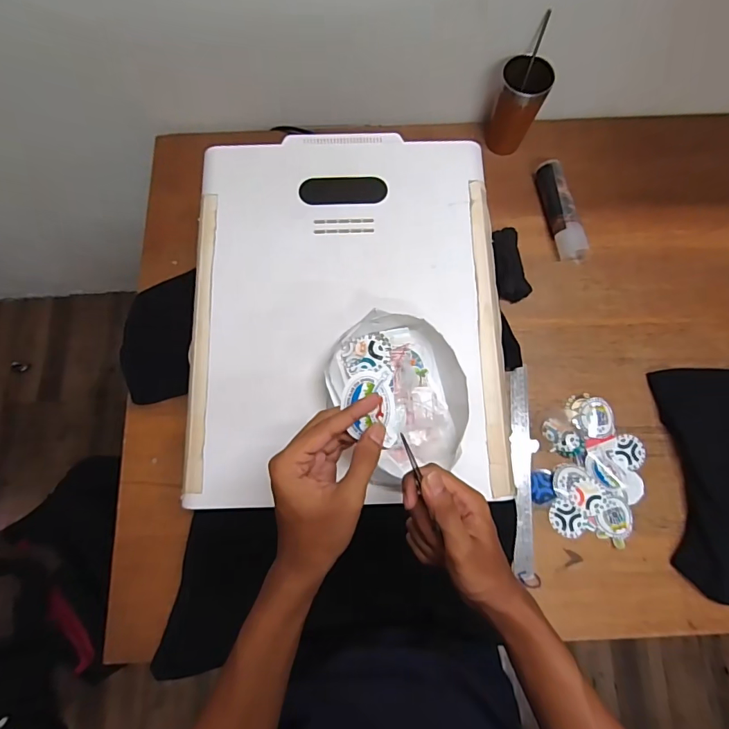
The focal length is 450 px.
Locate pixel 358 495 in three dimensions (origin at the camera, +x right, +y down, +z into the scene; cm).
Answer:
(-0.5, 10.0, 34.4)

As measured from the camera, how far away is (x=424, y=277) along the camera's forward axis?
601 mm

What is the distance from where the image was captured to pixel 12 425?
151.2 centimetres

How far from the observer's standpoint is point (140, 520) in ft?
2.21

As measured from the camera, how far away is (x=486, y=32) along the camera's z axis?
712 millimetres

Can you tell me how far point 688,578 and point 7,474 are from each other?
1.82 metres

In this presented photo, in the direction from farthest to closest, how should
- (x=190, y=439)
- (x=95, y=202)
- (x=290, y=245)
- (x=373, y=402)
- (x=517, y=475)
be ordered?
(x=95, y=202)
(x=517, y=475)
(x=290, y=245)
(x=190, y=439)
(x=373, y=402)

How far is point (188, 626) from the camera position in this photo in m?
0.64

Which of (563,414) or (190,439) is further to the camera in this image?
(563,414)

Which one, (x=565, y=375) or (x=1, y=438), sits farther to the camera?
(x=1, y=438)

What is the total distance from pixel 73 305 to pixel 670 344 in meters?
1.82

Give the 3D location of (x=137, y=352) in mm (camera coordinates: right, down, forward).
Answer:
(-372, -20, 735)

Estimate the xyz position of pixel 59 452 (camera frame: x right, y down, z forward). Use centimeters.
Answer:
(-102.1, 29.3, 150.0)

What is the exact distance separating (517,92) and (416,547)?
71.5 cm

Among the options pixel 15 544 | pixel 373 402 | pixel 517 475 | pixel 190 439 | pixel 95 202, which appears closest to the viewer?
pixel 373 402

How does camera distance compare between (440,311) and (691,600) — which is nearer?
(440,311)

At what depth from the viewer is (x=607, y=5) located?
2.725ft

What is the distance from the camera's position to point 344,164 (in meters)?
0.64

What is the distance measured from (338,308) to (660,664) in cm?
151.1

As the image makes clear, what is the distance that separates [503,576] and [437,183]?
502 millimetres

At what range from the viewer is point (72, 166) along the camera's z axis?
142.4 centimetres

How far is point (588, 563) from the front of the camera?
670mm

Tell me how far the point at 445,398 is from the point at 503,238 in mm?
362
